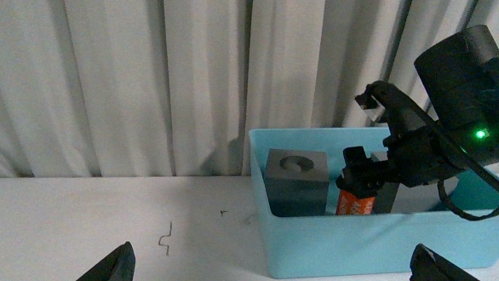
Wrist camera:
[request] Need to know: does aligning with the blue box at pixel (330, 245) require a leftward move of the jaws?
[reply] No.
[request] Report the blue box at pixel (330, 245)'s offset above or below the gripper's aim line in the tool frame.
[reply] Down 0.195 m.
